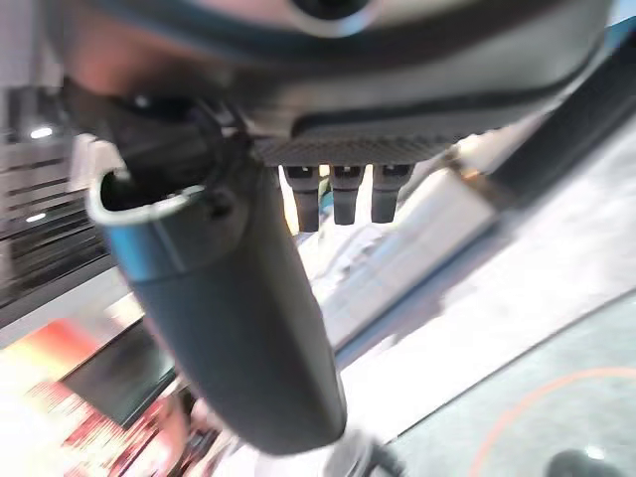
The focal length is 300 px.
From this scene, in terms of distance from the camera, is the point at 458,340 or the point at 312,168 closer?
the point at 312,168

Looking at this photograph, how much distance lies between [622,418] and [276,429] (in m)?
0.21

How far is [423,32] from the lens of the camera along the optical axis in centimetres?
3.9

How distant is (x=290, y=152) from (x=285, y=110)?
0.042 ft

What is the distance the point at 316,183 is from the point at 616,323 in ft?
0.74

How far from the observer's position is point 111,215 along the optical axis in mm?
45

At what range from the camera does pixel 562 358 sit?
217mm

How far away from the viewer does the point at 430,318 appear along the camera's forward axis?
105.6 centimetres

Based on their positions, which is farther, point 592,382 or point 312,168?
point 592,382

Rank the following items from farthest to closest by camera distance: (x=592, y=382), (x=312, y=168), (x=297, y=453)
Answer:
(x=592, y=382) → (x=312, y=168) → (x=297, y=453)

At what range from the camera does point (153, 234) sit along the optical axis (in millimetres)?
45

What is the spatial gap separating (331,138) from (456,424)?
0.984 ft

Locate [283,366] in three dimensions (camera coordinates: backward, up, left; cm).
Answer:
(-6.5, -2.6, 0.7)

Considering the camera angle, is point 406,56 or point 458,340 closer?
point 406,56

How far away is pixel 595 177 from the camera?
2.589ft

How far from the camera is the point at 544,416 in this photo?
0.20m

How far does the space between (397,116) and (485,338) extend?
2.820ft

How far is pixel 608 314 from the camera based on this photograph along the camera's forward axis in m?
0.21

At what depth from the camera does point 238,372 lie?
0.06 m

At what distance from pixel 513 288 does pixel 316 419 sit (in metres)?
0.88

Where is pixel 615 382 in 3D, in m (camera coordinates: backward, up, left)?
(-0.177, -0.081, -0.179)

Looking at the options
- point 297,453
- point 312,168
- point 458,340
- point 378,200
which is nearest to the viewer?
point 297,453

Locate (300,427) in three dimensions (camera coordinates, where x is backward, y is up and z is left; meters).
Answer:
(-0.077, -0.047, 0.004)
